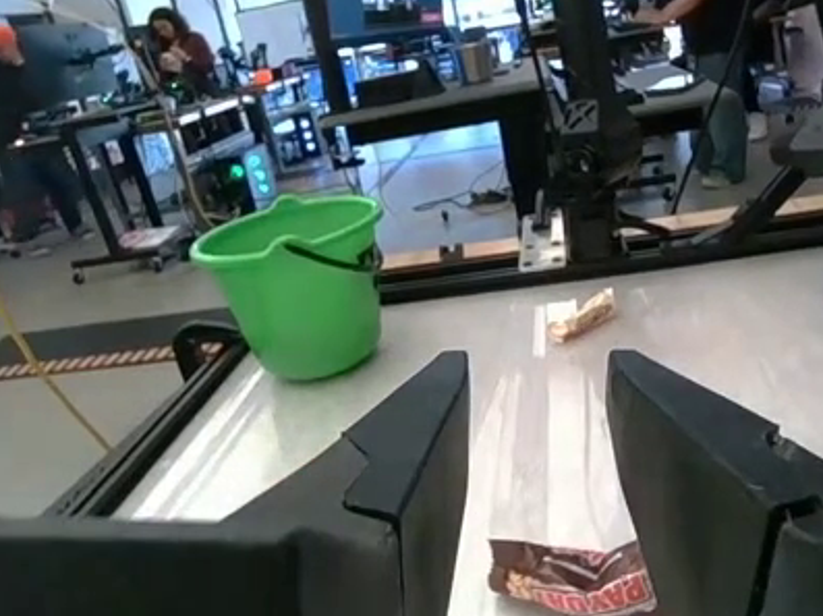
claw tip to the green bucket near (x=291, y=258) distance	45 centimeters
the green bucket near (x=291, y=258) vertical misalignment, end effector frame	down: 11 centimeters
